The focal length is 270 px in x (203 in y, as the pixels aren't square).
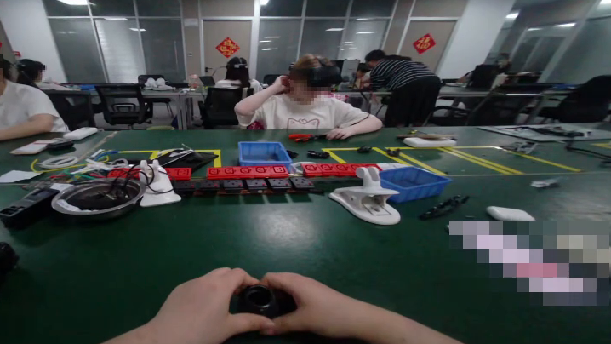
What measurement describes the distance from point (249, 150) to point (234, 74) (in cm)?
180.0

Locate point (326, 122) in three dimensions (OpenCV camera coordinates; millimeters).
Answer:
(91, -319, 1378)

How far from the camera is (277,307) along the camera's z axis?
29.3 cm

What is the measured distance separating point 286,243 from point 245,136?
0.880 meters

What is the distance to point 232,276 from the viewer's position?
0.273m

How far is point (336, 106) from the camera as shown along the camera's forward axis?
53.36 inches

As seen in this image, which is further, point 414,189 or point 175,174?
point 414,189

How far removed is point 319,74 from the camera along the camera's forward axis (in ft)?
3.793

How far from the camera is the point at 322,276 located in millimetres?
403

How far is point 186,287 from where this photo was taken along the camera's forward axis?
0.813ft

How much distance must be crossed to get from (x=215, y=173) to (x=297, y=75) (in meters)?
0.877

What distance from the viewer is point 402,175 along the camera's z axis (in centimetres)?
75.3

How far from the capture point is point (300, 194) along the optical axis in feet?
2.070

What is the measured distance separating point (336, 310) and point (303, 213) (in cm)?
28.2

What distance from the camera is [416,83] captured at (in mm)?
3453

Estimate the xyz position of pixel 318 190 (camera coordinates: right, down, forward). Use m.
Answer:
(0.024, 0.057, 0.659)

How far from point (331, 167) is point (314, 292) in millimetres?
435

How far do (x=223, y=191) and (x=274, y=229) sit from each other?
0.164 m

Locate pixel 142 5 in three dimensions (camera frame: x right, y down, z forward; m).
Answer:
(-2.797, -3.977, 3.953)
